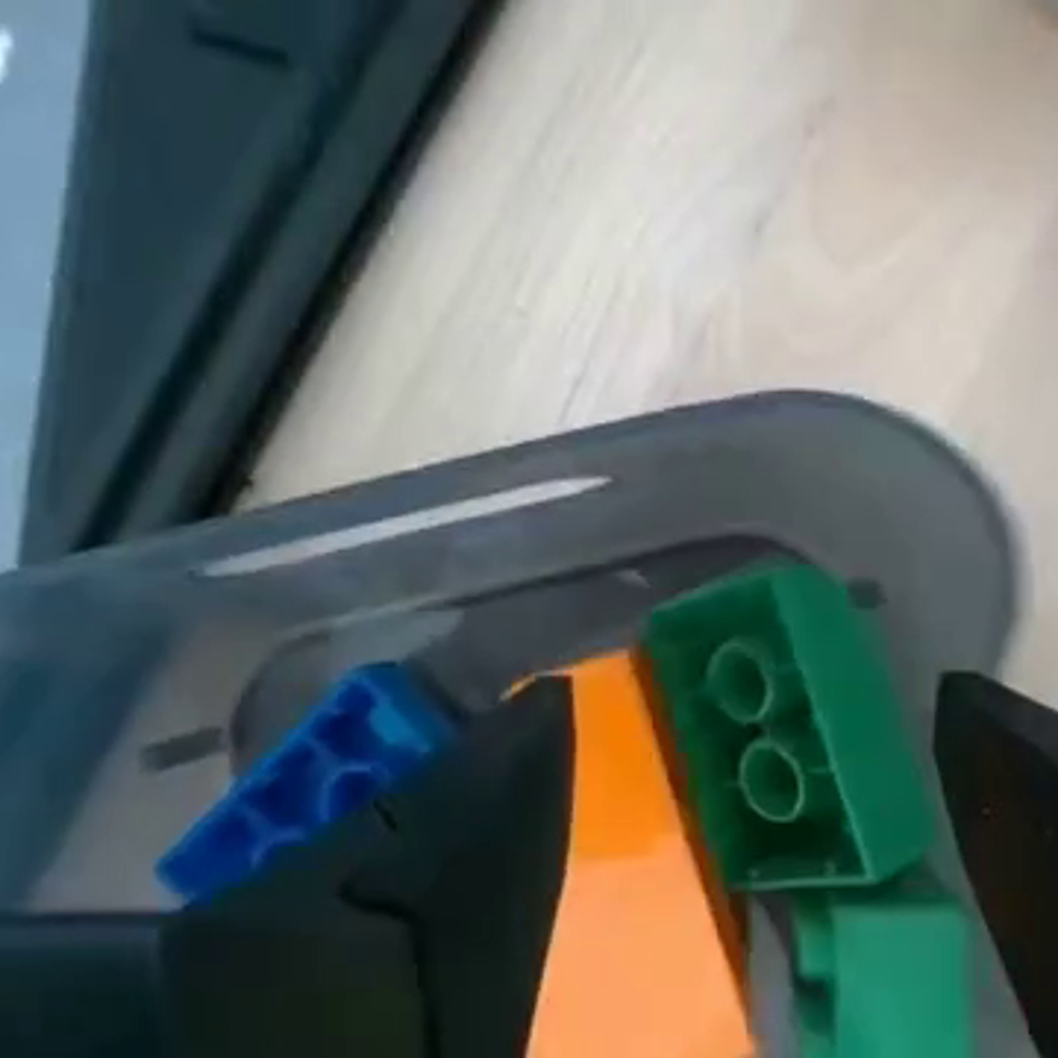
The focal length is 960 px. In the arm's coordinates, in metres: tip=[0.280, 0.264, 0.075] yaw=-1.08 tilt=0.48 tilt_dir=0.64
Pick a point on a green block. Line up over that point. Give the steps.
Green block: at (786, 733)
Spot straight below the gripper: (747, 700)
Offset right in the image ≈ 0.005 m
Offset up in the image ≈ -0.005 m
Image right, in the arm's axes = (cos(yaw), sin(yaw)) = (cos(-1.08), sin(-1.08)) = (0.471, -0.882)
Image up, in the arm's axes = (-sin(yaw), cos(yaw)) = (0.882, 0.471)
Move = offset right * image right + offset up * image up = 0.005 * (0.471, -0.882) + (-0.005) * (0.882, 0.471) = (-0.002, -0.007) m
Target = tip + move = (0.280, 0.264) + (-0.002, -0.007) = (0.278, 0.257) m
Length of the move = sqrt((-0.002)^2 + (-0.007)^2) = 0.007 m
Already lined up (within 0.02 m)? 0.007 < 0.02, so yes
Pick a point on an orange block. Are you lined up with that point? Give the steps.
Orange block: at (627, 853)
Spot straight below the gripper: (747, 700)
Offset right in the image ≈ -0.016 m
Offset up in the image ≈ -0.021 m
Image right, in the arm's axes = (cos(yaw), sin(yaw)) = (cos(-1.08), sin(-1.08)) = (0.471, -0.882)
Image up, in the arm's axes = (-sin(yaw), cos(yaw)) = (0.882, 0.471)
Move = offset right * image right + offset up * image up = -0.016 * (0.471, -0.882) + (-0.021) * (0.882, 0.471) = (-0.026, 0.004) m
Target = tip + move = (0.280, 0.264) + (-0.026, 0.004) = (0.254, 0.268) m
Length of the move = sqrt((-0.026)^2 + 0.004^2) = 0.026 m
Lined up (within 0.02 m)? 0.026 >= 0.02, so no
